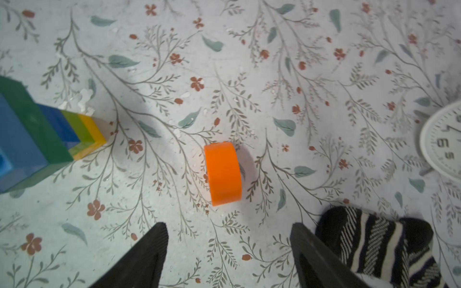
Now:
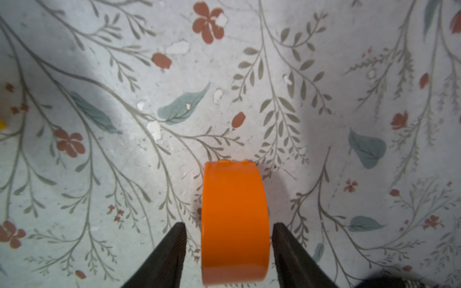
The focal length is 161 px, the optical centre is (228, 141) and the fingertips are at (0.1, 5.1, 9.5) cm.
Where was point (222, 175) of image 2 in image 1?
[213, 149]
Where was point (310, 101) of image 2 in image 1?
[248, 107]
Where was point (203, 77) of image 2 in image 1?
[197, 105]
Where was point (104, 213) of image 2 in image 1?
[151, 185]
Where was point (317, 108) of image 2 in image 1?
[253, 110]
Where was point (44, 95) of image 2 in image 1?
[126, 124]
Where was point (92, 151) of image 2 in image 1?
[146, 148]
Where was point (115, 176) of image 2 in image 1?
[157, 161]
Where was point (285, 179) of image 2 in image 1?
[248, 149]
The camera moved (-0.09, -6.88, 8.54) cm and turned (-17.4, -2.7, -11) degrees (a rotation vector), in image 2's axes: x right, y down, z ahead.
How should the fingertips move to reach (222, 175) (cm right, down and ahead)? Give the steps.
Match in image 1: (213, 149)
Lens distortion: small
With the camera's turn undone = (213, 149) rotated by (17.4, 2.7, 11) degrees = (224, 97)
Shift in y = 97 − 175 = -78 px
Pixels from centre = 97 − 141 = -44 px
Depth = (focal length × move down − pixels from centre × move ahead) ÷ shift = (161 × (-6.88) − (-44) × 8.54) ÷ (-78) = (-1107.68 − (-375.76)) ÷ (-78) = -731.92 ÷ (-78) = 9.4 cm
Right of the camera = (x − centre x) × depth ÷ focal length = (222 − 228) × 9.4 ÷ 161 = -0.4 cm
Down from the camera = (y − centre y) × depth ÷ focal length = (175 − 141) × 9.4 ÷ 161 = 2.0 cm
Offset = (right, down, depth) − fingertips = (-0.4, 2.0, 9.4) − (0.1, 5.1, 9.5) = (-0.5, -3.1, -0.1) cm
Would the fingertips close on that exact spot? no
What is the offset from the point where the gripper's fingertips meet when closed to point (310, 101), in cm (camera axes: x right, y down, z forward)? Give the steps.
Match in image 1: (248, 107)
Lens distortion: small, but non-square pixels can throw off triangulation
Depth ≈ 9.5 cm
Right of the camera ≈ 4.8 cm
Down from the camera ≈ -2.2 cm
Offset = (right, down, depth) − fingertips = (4.8, -2.2, 9.5) − (0.1, 5.1, 9.5) = (4.7, -7.3, 0.0) cm
Would the fingertips close on that exact spot? no
